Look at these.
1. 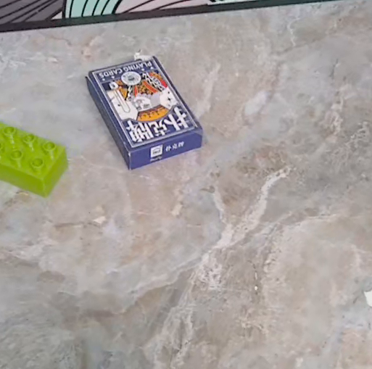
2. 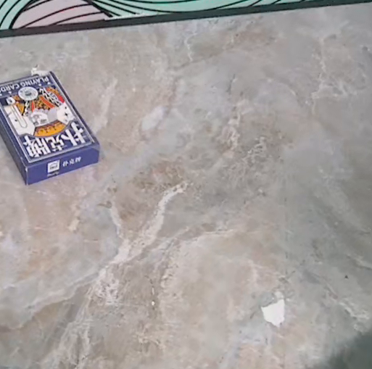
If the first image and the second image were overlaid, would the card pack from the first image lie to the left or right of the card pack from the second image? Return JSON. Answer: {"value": "right"}
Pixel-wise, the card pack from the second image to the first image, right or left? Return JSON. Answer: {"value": "right"}
